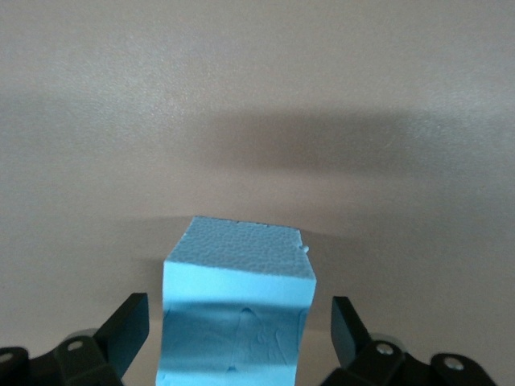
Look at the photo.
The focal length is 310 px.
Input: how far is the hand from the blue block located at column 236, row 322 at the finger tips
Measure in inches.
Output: Approximately 1.6 in.
